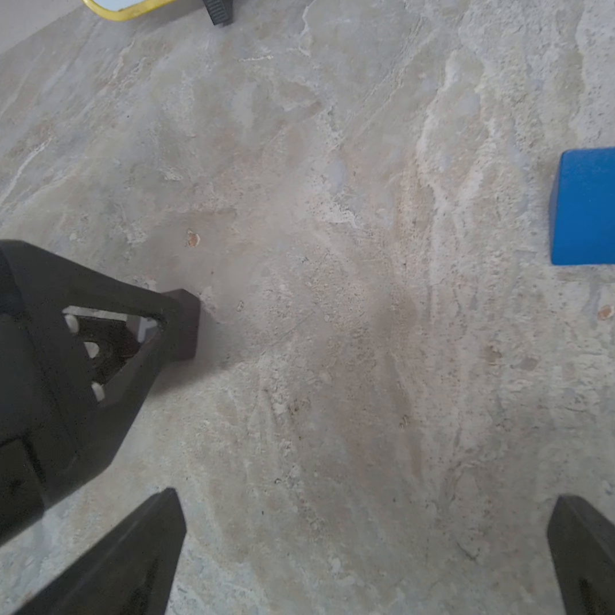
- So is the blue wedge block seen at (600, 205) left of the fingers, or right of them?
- Right.
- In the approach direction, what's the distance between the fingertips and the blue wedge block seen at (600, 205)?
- Around 3.2 inches.
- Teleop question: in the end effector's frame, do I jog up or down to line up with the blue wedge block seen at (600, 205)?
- Up.
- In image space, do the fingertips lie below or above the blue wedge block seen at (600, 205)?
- Below.
